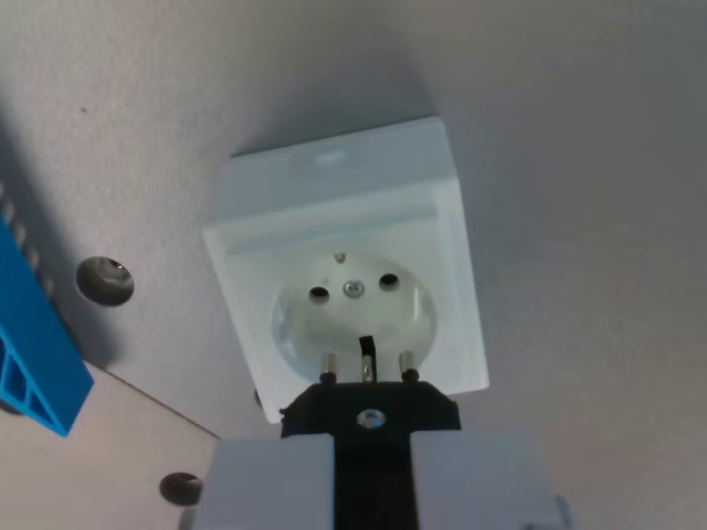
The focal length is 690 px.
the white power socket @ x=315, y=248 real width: 0.058 m
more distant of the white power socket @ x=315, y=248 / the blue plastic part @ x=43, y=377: The blue plastic part
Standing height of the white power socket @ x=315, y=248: 0.048 m
